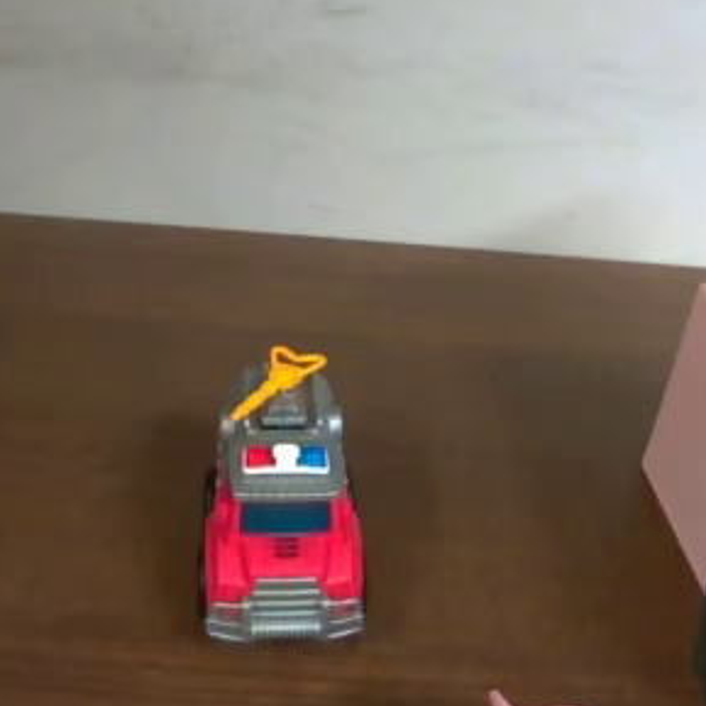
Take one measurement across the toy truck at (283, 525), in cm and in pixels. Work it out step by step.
Real span ≈ 10.7 cm
Opposite edges: (283, 350), (283, 638)
Apparent span = 638 - 350 = 288 px
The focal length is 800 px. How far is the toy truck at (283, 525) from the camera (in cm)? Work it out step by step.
Distance from the camera = focal length · real span / apparent span = 800 · 10.7 / 288 = 29.7 cm
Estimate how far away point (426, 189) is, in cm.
61.3
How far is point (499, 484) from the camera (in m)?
0.381
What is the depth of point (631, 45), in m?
0.550
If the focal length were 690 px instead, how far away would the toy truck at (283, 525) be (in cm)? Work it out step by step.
Distance from the camera = focal length · real span / apparent span = 690 · 10.7 / 288 = 25.6 cm
